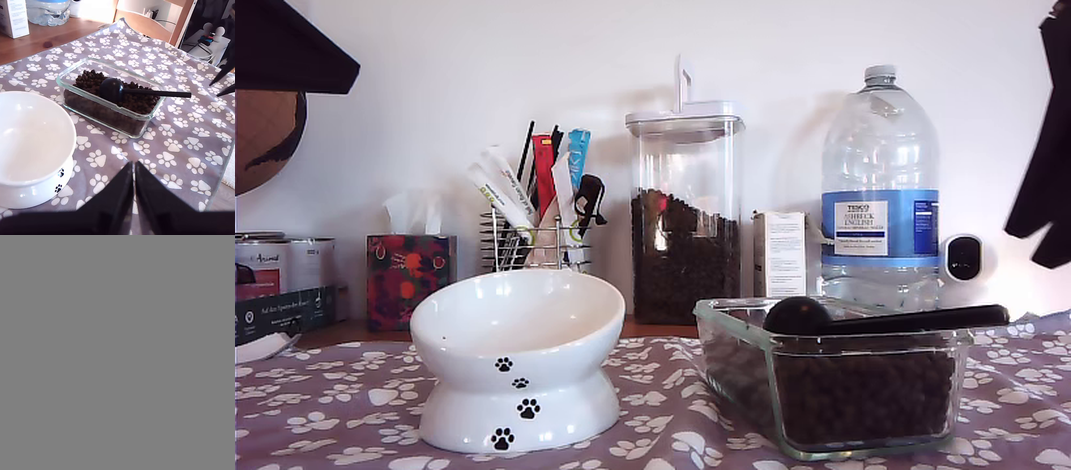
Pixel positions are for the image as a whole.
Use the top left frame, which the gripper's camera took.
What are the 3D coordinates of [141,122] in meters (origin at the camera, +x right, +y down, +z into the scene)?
(0.039, 0.008, 0.357)

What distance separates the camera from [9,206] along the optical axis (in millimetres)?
271

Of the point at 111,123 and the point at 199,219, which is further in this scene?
the point at 111,123

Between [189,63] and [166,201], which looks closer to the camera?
[166,201]

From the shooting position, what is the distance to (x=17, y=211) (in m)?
0.273

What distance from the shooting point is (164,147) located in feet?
1.261

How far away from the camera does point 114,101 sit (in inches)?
15.35

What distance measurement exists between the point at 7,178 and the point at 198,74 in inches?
21.05

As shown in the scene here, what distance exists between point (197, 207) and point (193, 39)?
75.59 inches

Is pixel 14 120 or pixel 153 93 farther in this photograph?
pixel 153 93

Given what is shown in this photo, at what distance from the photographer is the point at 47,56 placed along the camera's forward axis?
1.856 feet

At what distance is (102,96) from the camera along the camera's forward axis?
0.399 m

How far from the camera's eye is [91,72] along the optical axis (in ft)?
1.509

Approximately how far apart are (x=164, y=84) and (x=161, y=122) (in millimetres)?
147

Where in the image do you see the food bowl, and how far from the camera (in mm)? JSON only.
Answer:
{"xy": [17, 147], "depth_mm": 292}

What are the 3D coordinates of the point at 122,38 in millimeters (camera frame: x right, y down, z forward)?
(17, -254, 717)

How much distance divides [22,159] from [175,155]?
237 millimetres

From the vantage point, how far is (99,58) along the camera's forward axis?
59.7 centimetres
